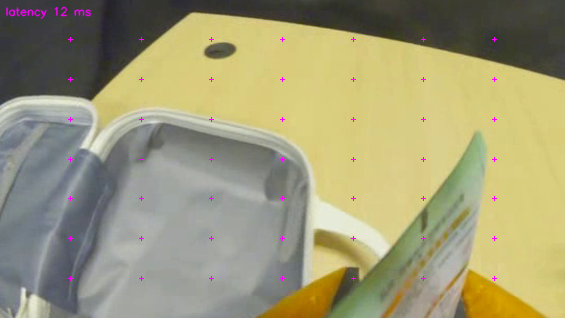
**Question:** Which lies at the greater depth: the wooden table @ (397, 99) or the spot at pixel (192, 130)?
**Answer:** wooden table @ (397, 99)

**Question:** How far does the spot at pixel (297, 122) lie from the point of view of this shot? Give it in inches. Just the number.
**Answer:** 19.3

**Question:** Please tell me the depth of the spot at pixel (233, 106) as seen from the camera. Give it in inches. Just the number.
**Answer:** 20.7

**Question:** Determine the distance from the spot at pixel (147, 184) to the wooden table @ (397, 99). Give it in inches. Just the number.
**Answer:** 16.2

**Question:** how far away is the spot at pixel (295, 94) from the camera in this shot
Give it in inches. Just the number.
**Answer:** 21.2

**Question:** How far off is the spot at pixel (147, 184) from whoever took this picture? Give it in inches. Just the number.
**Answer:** 15.6

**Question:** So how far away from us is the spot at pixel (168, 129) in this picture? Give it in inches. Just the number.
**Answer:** 15.8

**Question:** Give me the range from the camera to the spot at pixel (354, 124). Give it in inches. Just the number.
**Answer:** 18.8

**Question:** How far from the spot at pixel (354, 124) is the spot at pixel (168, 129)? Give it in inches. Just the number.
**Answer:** 10.3

